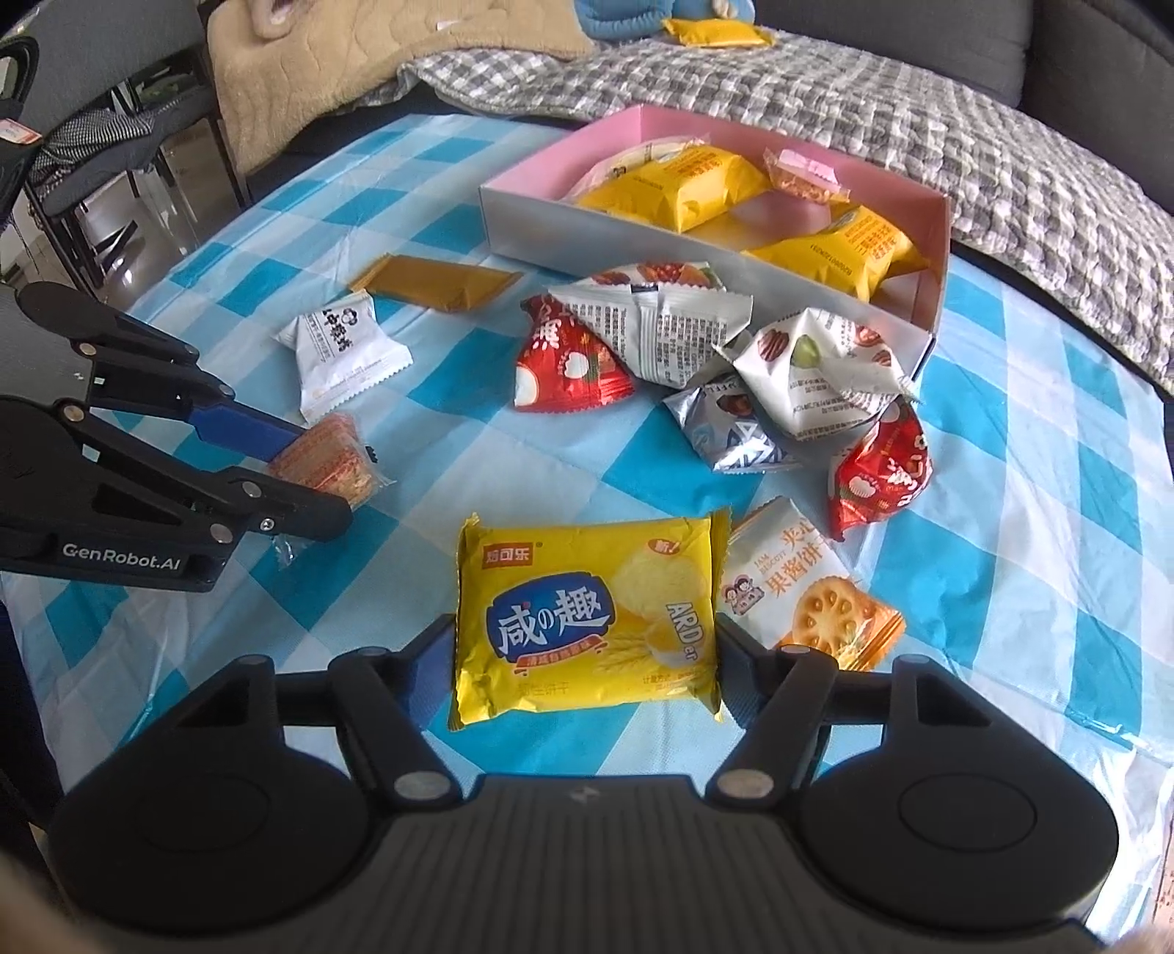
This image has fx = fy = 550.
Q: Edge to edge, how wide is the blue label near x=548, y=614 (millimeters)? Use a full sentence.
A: The width of the blue label near x=548, y=614 is 19 millimeters.
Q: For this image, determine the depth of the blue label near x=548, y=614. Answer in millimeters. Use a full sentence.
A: The camera is separated from the blue label near x=548, y=614 by 129 millimeters.
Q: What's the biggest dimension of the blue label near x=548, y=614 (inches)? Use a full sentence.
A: In the real world, the longest dimension of the blue label near x=548, y=614 is about 1.2 inches.
